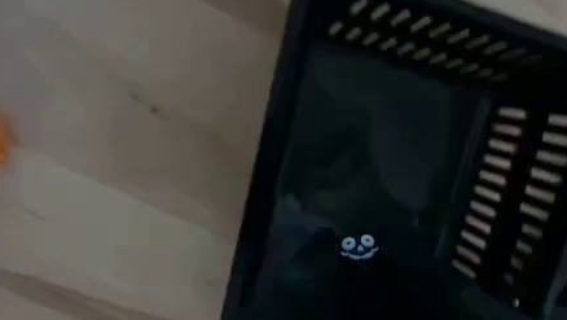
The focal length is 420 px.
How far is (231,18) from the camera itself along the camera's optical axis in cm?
16.0

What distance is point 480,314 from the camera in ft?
0.193

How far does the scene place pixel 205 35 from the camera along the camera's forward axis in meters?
0.160

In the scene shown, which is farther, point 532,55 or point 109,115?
point 109,115

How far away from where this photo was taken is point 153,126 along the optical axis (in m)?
0.165

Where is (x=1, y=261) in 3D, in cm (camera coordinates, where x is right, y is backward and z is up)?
(-10.7, -16.8, -3.9)

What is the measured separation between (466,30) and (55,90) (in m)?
0.141

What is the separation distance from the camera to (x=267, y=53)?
164 millimetres

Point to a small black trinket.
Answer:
(356, 251)

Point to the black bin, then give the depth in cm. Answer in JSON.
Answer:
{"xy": [444, 167], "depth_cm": 17.5}

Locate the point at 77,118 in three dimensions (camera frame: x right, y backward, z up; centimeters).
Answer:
(-7.5, -16.1, 1.5)

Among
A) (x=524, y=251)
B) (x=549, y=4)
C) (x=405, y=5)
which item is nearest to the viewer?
(x=405, y=5)

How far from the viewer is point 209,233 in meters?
0.176

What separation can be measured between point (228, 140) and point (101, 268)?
2.85 inches

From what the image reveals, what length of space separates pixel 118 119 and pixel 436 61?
0.393 ft

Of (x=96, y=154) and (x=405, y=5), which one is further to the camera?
(x=96, y=154)

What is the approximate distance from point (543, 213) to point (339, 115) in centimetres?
8.3

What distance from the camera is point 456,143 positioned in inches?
6.83

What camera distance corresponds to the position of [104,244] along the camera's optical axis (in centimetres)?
17.1
